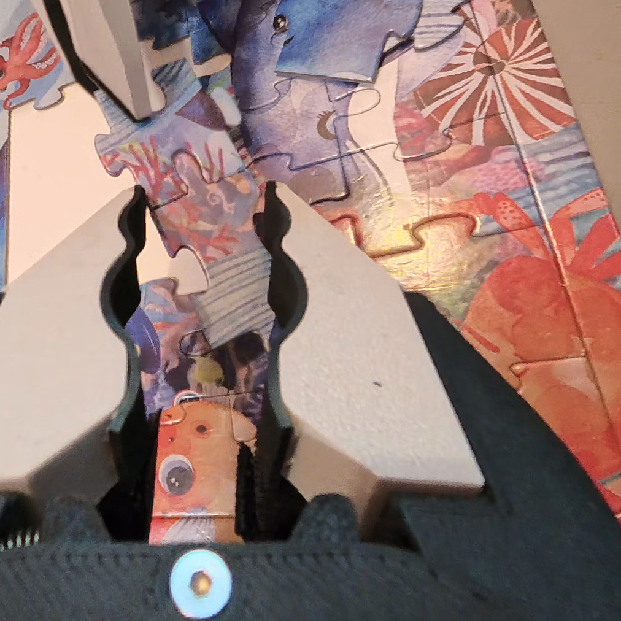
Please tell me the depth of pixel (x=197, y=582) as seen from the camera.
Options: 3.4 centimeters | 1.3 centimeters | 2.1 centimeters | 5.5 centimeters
5.5 centimeters
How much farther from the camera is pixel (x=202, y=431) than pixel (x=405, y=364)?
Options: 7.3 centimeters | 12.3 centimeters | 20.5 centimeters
7.3 centimeters
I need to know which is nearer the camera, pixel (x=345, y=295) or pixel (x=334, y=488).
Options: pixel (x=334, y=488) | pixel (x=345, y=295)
pixel (x=334, y=488)
